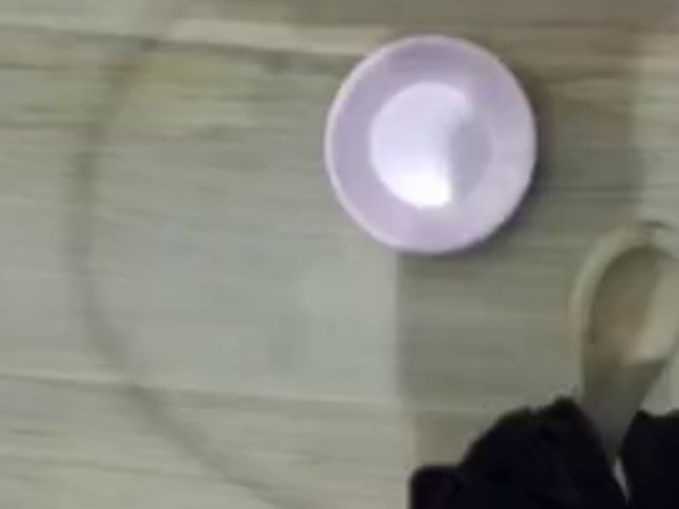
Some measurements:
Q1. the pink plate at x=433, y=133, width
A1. approximately 78mm

